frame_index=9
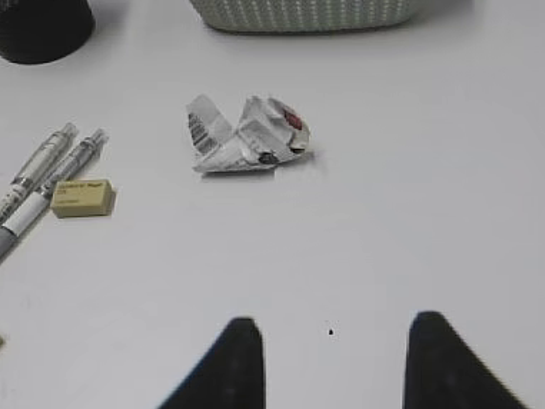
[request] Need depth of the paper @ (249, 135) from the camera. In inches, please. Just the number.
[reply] 17.9
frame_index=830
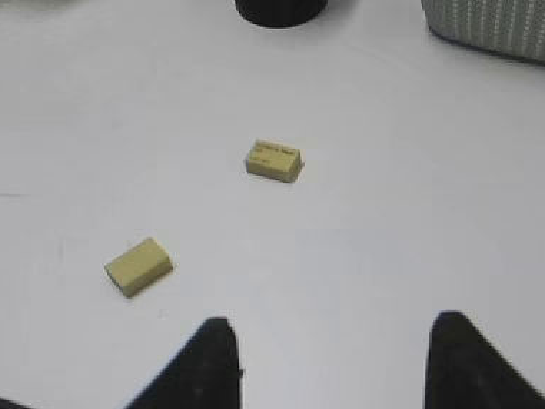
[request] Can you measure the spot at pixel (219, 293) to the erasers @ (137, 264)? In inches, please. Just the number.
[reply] 1.9
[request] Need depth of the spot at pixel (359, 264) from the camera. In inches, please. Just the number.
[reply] 15.8
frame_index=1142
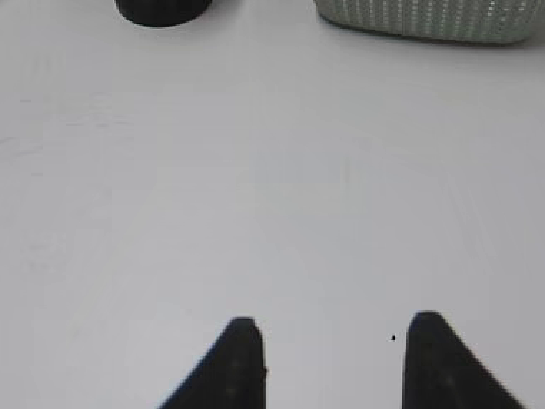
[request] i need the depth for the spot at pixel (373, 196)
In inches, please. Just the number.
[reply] 16.7
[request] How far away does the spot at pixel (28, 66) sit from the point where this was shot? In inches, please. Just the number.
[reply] 20.6
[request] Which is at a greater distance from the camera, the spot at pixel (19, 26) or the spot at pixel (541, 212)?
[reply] spot at pixel (19, 26)
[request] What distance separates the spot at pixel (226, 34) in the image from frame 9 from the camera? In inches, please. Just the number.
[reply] 21.0
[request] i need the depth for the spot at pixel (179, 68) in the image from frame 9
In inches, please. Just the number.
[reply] 20.3
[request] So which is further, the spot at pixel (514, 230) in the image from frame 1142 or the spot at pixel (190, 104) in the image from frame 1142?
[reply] spot at pixel (190, 104) in the image from frame 1142
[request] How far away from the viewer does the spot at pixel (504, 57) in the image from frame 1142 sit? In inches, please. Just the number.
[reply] 19.5
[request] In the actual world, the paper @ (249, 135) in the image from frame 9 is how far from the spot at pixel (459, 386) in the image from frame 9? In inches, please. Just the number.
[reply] 14.7
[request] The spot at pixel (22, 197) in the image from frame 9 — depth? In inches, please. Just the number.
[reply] 17.9
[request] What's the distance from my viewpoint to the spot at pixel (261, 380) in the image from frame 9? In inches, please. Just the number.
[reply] 4.5
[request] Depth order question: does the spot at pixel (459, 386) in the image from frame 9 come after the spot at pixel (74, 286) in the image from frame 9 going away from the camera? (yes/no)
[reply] No
